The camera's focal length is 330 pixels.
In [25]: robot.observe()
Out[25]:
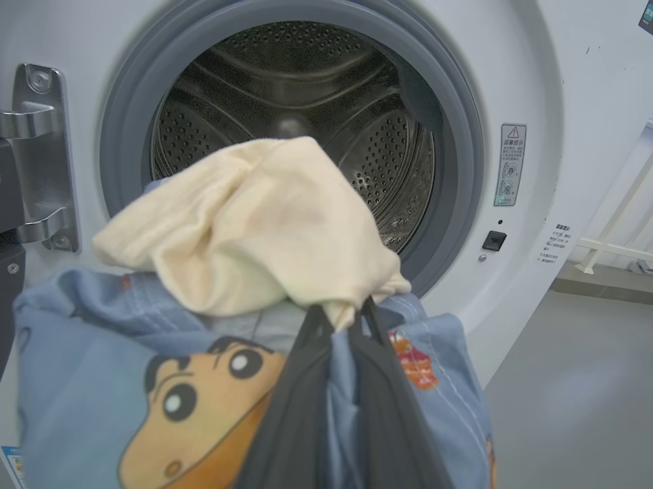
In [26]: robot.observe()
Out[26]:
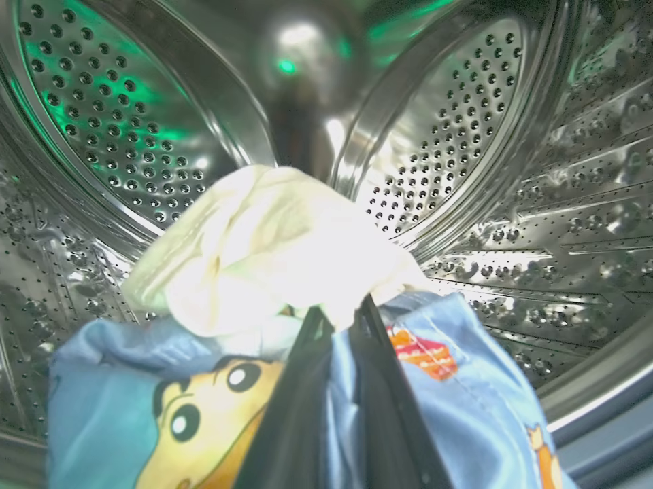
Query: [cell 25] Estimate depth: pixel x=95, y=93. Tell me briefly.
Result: About 9.2 inches from the camera.
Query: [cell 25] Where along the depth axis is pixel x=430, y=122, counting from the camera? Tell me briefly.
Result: It's roughly 12.9 inches from the lens.
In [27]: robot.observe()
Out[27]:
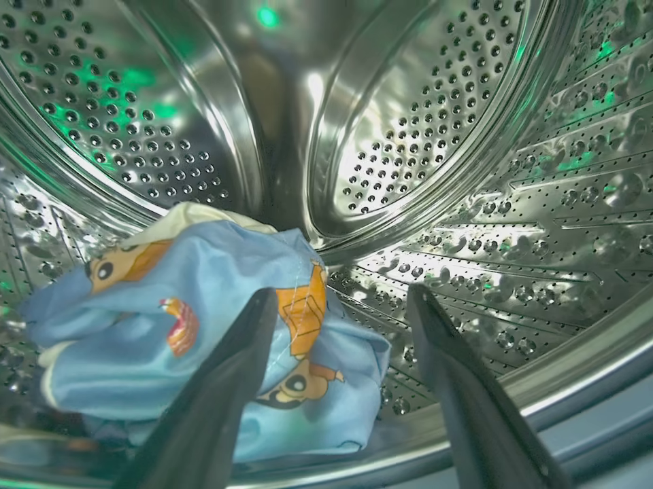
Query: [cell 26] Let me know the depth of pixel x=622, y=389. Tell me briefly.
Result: 5.5 inches from the camera.
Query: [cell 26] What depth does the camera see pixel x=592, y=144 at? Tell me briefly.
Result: 10.6 inches from the camera.
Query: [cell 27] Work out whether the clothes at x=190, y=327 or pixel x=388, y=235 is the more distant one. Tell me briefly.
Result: Looks like pixel x=388, y=235.
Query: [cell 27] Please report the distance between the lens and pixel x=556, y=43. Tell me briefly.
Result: Roughly 10.5 inches from the viewpoint.
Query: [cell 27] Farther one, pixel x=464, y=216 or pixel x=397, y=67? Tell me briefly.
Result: Pixel x=464, y=216 sits farther back.
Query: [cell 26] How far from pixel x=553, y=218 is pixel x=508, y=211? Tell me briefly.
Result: That's roughly 1.9 inches.
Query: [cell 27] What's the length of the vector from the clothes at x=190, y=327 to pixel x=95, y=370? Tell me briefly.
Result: About 1.4 inches.
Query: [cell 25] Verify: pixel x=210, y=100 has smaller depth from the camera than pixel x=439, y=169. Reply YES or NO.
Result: NO
